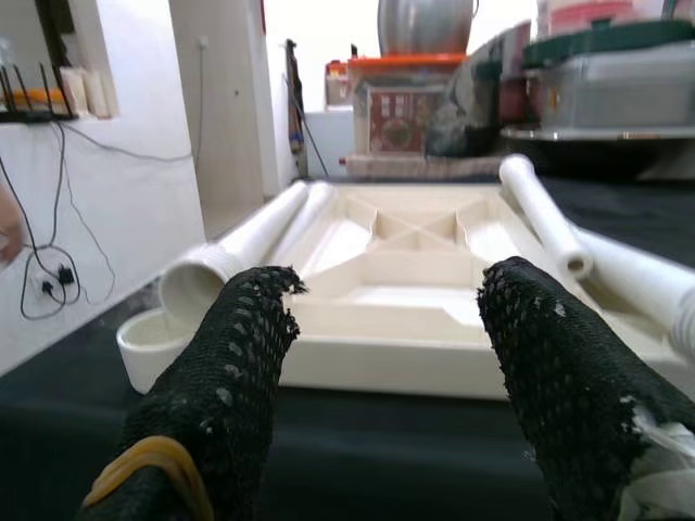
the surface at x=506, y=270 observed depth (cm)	9
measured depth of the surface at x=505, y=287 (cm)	9
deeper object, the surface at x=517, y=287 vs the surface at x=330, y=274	surface at x=330, y=274
